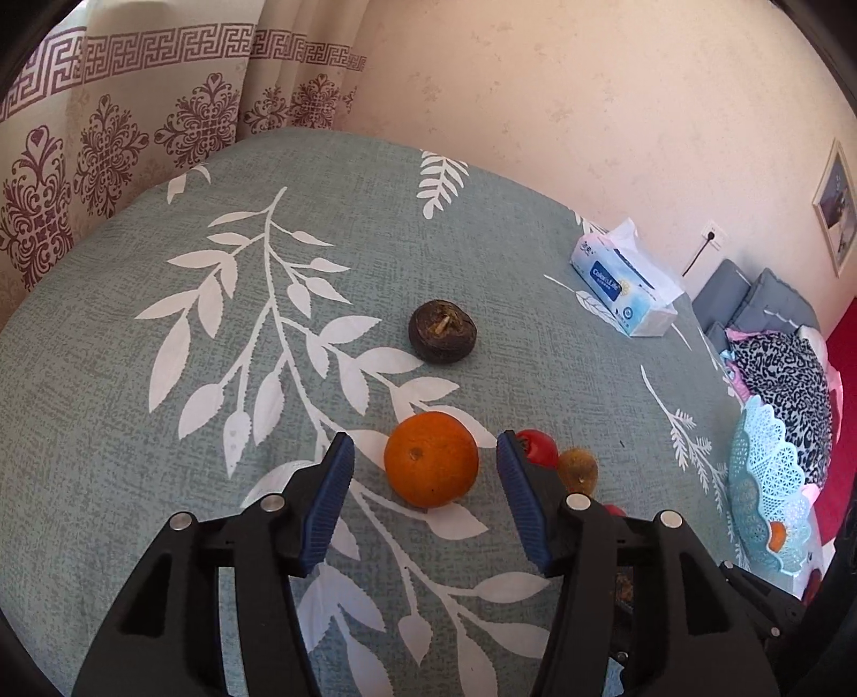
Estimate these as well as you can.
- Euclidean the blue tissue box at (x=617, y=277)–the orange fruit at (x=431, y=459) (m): 0.29
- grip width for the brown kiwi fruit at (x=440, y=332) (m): 0.04
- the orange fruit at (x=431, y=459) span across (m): 0.04
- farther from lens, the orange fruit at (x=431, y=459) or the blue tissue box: blue tissue box
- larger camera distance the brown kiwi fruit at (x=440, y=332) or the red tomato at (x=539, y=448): brown kiwi fruit
